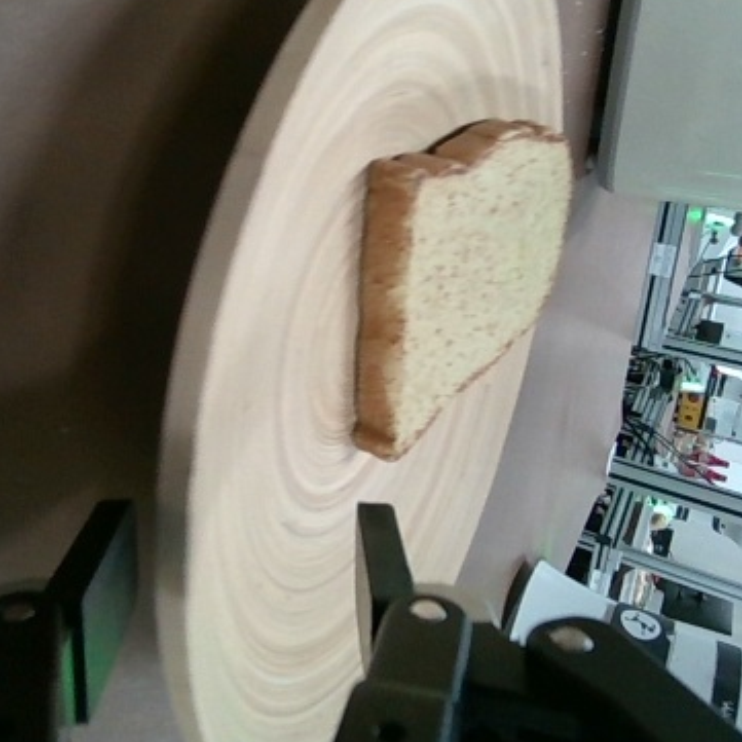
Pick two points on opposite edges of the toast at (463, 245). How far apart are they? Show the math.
Real size ≈ 11.7 cm
Endpoints: (451, 402), (473, 122)
Size in the image = √((473 − 451)² + (402 − 122)²) = 281 px
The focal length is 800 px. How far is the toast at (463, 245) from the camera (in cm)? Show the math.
Distance = focal length × real size / size in the image = 800 × 11.7 / 281 = 33.3 cm
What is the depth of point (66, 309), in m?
0.182
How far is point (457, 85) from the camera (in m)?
0.308
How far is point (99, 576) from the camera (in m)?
0.134
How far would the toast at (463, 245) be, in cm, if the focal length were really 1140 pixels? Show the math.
Distance = focal length × real size / size in the image = 1140 × 11.7 / 281 = 47.5 cm
